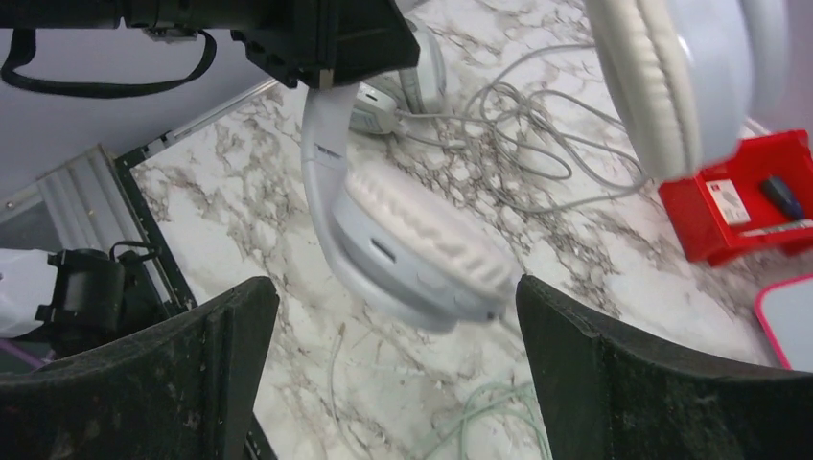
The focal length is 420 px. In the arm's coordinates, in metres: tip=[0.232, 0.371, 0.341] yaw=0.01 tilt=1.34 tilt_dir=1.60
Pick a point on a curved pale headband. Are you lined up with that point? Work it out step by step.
Curved pale headband: pixel (329, 104)
Where the gripper would land if lowered vertically: (398, 300)
Offset right in the picture ≈ -0.040 m
Offset up in the picture ≈ 0.114 m
Picture right, in the arm's axes = (cos(yaw), sin(yaw)) = (cos(0.01), sin(0.01)) = (1.000, 0.010)
Picture up, in the arm's axes = (-sin(yaw), cos(yaw)) = (-0.010, 1.000)
Move = offset right · picture right + offset up · picture up = -0.040 · (1.000, 0.010) + 0.114 · (-0.010, 1.000) = (-0.041, 0.114) m
Goal = tip + move = (0.232, 0.371) + (-0.041, 0.114) = (0.191, 0.485) m
Distance to move = √((-0.041)² + 0.114²) = 0.121 m
Lined up (within 0.02 m)? 0.121 ≥ 0.02, so no
